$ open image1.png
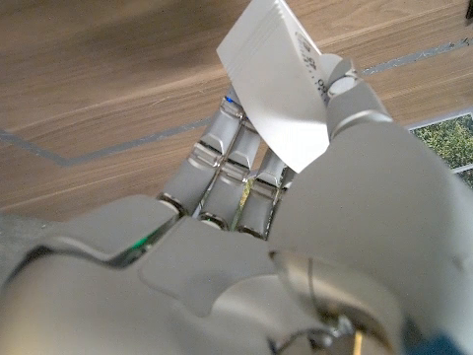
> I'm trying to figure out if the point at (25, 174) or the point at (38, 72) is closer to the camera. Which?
The point at (38, 72).
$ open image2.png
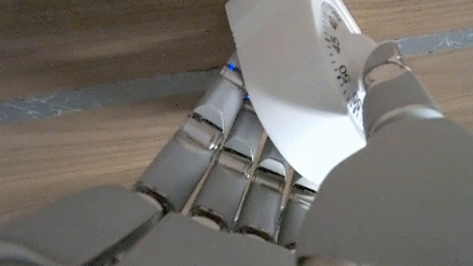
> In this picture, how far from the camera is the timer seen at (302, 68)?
11.6cm.
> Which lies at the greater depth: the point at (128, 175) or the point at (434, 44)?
The point at (128, 175).
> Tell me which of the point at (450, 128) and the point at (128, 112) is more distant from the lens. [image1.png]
The point at (450, 128).
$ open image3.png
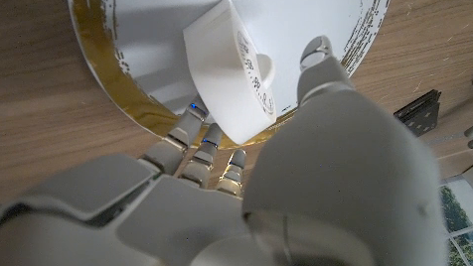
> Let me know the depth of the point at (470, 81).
35.5cm.
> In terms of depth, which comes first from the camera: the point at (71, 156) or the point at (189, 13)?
The point at (189, 13).
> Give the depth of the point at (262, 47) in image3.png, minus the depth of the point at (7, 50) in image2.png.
5.3cm.
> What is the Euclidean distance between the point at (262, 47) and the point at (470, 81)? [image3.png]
38.6cm.
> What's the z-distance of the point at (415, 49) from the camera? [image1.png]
30.9cm.
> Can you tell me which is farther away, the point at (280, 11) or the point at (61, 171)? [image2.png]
The point at (61, 171).
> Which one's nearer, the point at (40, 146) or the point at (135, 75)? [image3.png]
The point at (135, 75).
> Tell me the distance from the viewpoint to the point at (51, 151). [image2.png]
21.5cm.
